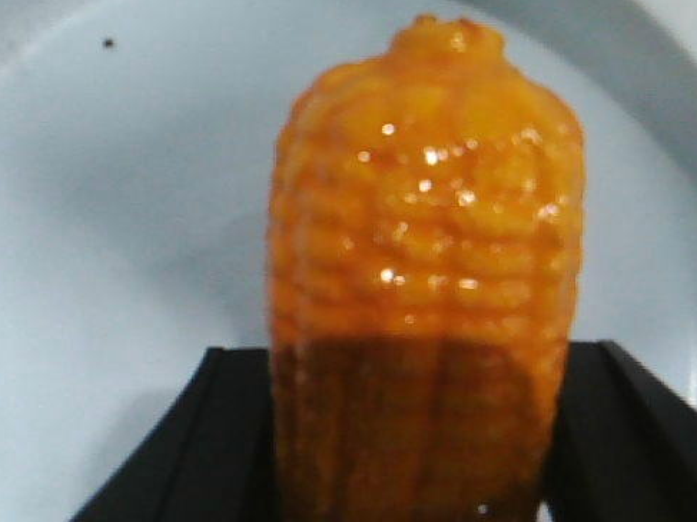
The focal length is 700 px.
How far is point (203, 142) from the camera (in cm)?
13.3
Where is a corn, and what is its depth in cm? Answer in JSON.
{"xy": [425, 225], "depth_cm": 8.0}
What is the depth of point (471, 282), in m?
0.082
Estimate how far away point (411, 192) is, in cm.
8.0
